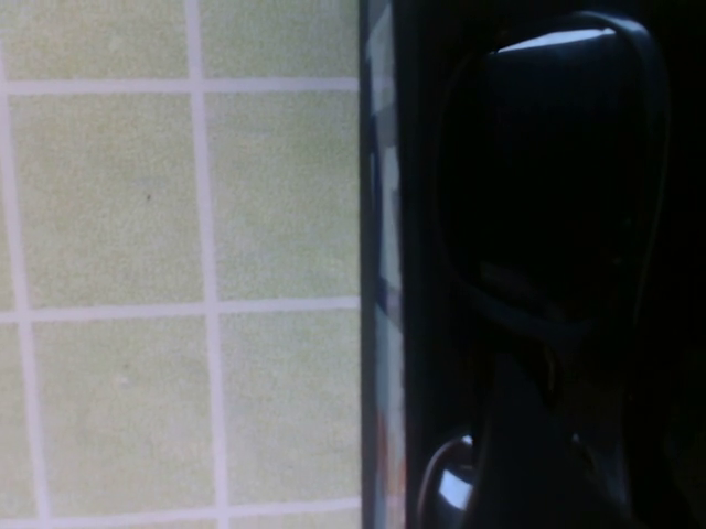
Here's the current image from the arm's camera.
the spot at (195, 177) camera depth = 0.142m
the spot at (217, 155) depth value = 0.142m
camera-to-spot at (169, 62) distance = 0.139m
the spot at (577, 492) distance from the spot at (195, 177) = 0.100m
